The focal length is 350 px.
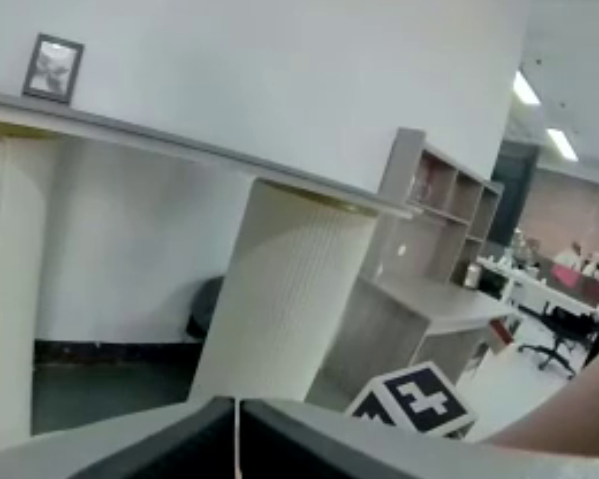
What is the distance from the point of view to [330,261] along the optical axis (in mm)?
687

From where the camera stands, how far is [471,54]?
5.049ft

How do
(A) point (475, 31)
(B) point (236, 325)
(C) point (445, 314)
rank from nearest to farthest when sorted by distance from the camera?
(B) point (236, 325)
(C) point (445, 314)
(A) point (475, 31)

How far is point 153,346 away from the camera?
1.053m

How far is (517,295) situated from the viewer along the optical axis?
4860 millimetres

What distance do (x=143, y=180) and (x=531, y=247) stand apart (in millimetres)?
4306

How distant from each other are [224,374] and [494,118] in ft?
6.456

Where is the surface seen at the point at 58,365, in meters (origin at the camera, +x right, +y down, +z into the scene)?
(-0.721, 0.397, 0.871)

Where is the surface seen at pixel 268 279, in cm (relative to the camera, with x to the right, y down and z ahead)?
(-6.1, 8.1, 69.0)

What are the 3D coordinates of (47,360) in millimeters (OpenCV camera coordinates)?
(-746, 379, 847)

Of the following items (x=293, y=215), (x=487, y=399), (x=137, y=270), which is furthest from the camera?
(x=487, y=399)

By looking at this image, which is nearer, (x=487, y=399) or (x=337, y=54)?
(x=337, y=54)

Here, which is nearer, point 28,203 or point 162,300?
point 28,203

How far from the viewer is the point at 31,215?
15.28 inches

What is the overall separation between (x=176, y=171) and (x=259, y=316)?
47.7cm

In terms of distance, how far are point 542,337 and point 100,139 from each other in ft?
17.326

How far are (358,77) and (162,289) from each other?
979mm

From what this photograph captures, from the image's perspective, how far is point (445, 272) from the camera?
1.826 meters

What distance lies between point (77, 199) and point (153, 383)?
2.031 feet

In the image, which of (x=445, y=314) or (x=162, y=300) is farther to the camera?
(x=445, y=314)

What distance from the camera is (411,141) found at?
1.340 m

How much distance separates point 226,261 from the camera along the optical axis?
1.110m

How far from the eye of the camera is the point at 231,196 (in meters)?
1.038
